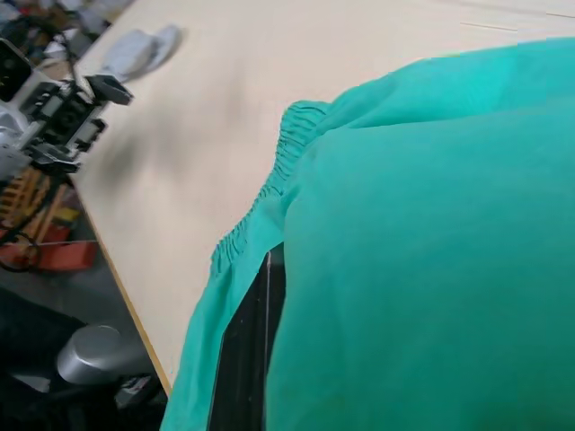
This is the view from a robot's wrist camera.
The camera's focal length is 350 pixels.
range to the point at (185, 105): 44 cm
distance from camera to the point at (29, 118): 29 cm
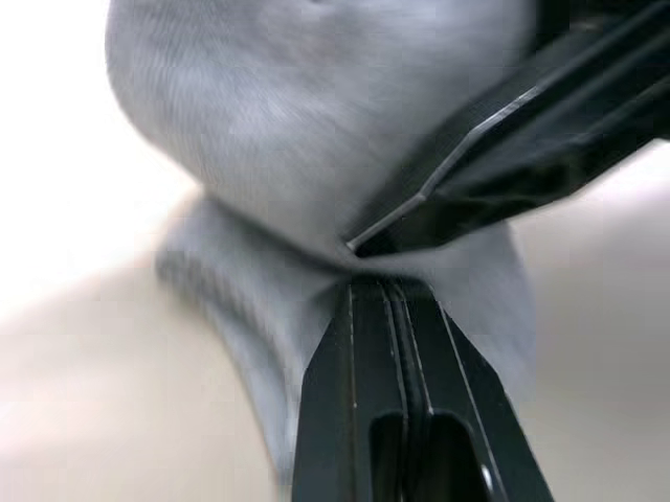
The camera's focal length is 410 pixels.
range to the point at (393, 39): 7 cm
distance from camera to the point at (632, 37): 6 cm
